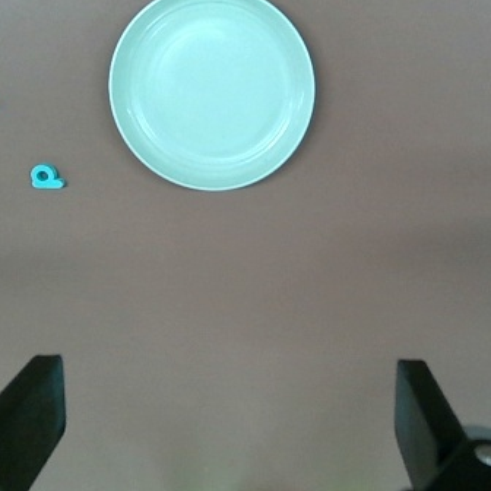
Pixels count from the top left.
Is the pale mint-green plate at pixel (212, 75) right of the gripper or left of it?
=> left
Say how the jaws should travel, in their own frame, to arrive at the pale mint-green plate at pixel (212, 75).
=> left by 4.5 cm / up by 10.3 cm / forward by 41.4 cm
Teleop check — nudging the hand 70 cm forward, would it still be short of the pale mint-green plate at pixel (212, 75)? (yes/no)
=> no
